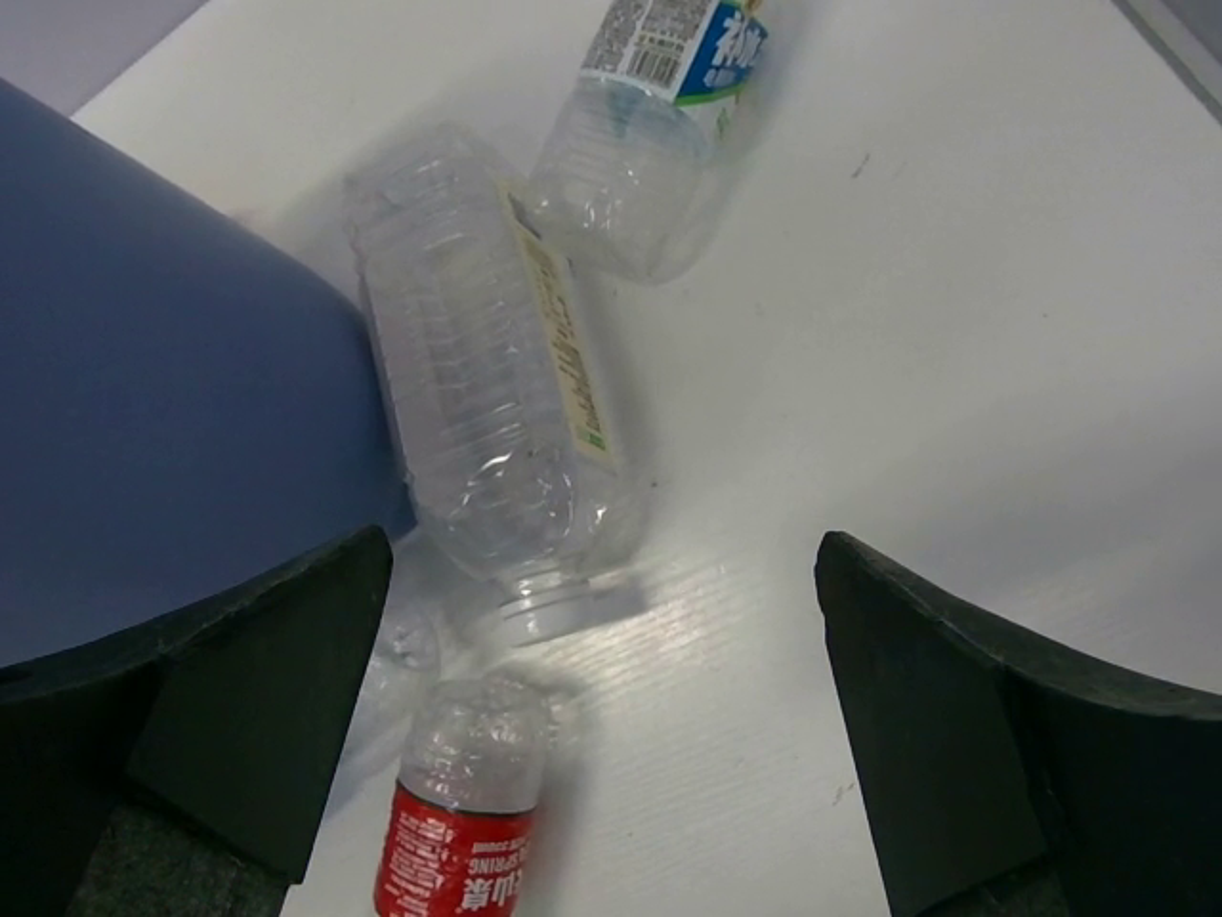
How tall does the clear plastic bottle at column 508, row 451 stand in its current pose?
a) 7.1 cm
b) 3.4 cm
a
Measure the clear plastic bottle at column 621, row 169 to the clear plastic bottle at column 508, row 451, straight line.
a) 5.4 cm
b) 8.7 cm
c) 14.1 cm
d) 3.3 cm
c
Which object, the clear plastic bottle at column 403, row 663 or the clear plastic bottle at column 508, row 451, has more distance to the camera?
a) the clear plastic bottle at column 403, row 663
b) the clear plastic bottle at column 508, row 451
a
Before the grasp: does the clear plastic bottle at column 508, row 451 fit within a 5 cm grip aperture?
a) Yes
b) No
b
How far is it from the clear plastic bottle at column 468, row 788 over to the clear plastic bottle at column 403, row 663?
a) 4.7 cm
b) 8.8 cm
b
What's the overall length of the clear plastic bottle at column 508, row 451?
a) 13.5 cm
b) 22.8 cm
b
